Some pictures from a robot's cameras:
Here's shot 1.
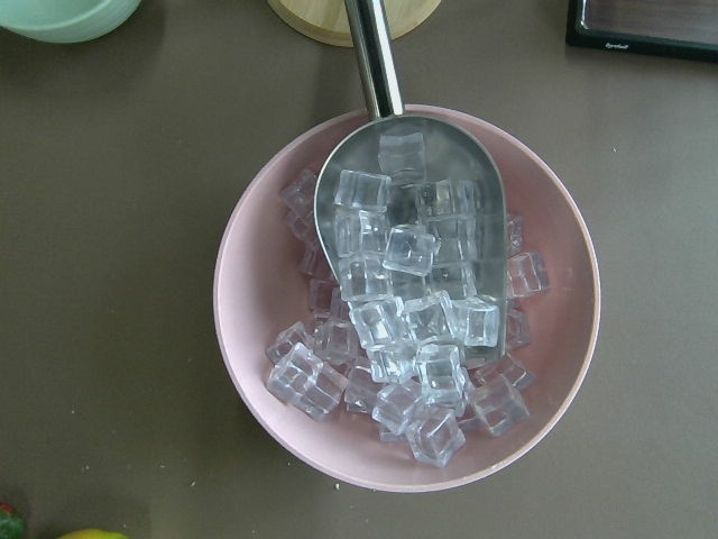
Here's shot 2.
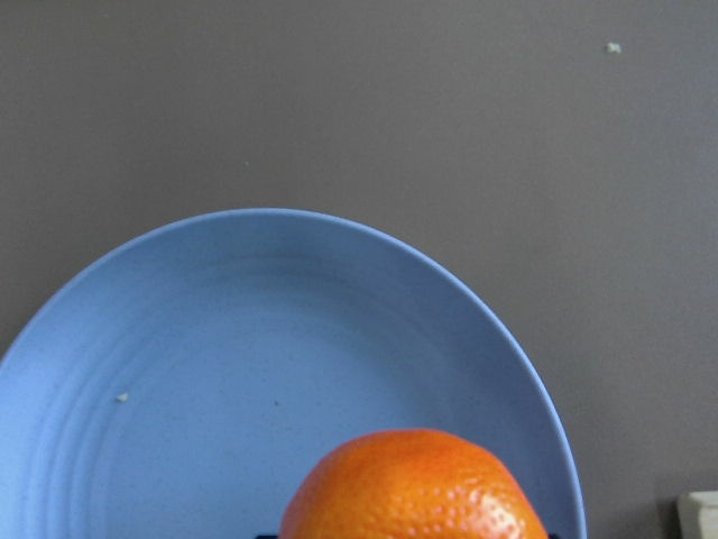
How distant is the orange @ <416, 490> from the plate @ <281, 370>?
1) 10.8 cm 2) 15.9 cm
1
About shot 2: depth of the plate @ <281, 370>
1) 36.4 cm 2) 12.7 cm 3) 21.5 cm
3
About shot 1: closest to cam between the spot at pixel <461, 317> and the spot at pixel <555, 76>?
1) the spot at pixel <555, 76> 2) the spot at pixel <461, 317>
2
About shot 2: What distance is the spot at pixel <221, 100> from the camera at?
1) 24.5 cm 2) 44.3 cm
1
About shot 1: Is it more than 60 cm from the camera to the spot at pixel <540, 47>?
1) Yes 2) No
2
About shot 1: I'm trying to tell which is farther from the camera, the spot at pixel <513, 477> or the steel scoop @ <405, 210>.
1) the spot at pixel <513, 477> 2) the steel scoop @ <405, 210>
1
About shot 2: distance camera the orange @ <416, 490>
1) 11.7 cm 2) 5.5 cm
1
